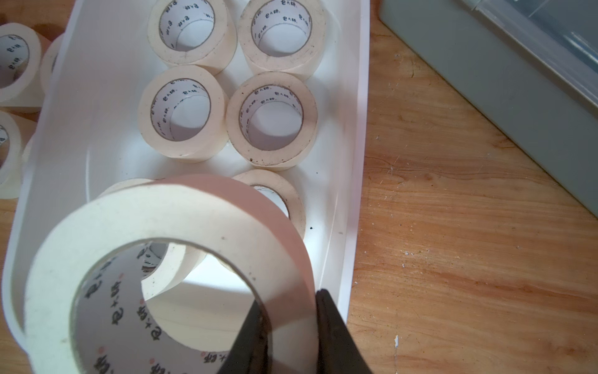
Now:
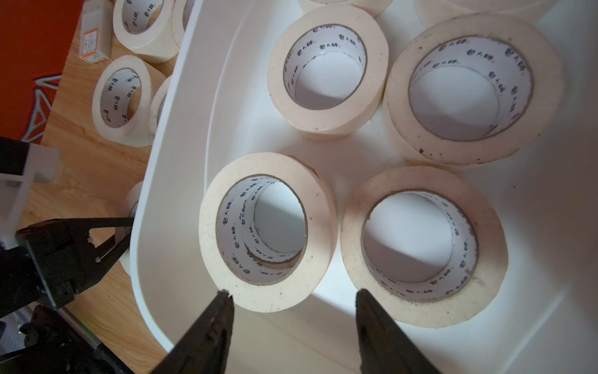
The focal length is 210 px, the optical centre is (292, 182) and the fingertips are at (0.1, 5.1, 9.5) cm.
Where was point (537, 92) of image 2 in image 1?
[305, 116]
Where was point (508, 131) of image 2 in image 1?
[295, 140]
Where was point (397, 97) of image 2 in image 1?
[233, 126]
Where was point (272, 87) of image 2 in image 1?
[143, 128]
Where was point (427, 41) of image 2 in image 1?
[246, 88]
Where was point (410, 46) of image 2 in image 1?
[236, 92]
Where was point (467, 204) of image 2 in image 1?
[280, 189]
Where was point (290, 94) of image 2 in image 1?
[159, 131]
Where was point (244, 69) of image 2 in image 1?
[120, 113]
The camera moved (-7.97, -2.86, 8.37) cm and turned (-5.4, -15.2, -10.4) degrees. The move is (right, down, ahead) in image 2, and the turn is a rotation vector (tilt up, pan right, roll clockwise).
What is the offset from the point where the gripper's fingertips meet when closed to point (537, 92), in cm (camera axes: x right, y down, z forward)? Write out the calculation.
Same point in image 1: (305, 116)
Lens distortion: small
Without the rotation = (305, 116) rotated by (5.4, 15.2, 10.4) degrees = (380, 98)
Disparity in x = 380 − 537 = -157 px
Pixels from centre = 380 − 292 = 88 px
Depth = (focal length × move right − pixels from centre × move ahead) / disparity = (210 × (-7.97) − 88 × 8.37) / (-157) = (-1673.7 − 736.56) / (-157) = -2410.26 / (-157) = 15.4 cm
Right of the camera ≈ 18.0 cm
Down from the camera ≈ -6.2 cm
From the fingertips = (right, down, depth) − fingertips = (18.0, -6.2, 15.4) − (0.1, 5.1, 9.5) = (17.9, -11.3, 5.9) cm
Would the fingertips close on that exact spot? no
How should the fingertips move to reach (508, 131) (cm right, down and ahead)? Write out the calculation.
Same point in image 1: (295, 140)
Lens distortion: small
Without the rotation = (295, 140) rotated by (5.4, 15.2, 10.4) degrees = (363, 123)
Disparity in x = 363 − 508 = -145 px
Pixels from centre = 363 − 292 = 71 px
Depth = (focal length × move right − pixels from centre × move ahead) / disparity = (210 × (-7.97) − 71 × 8.37) / (-145) = (-1673.7 − 594.27) / (-145) = -2267.97 / (-145) = 15.6 cm
Right of the camera ≈ 16.1 cm
Down from the camera ≈ -3.6 cm
From the fingertips = (right, down, depth) − fingertips = (16.1, -3.6, 15.6) − (0.1, 5.1, 9.5) = (16.0, -8.7, 6.1) cm
Would the fingertips close on that exact spot? no
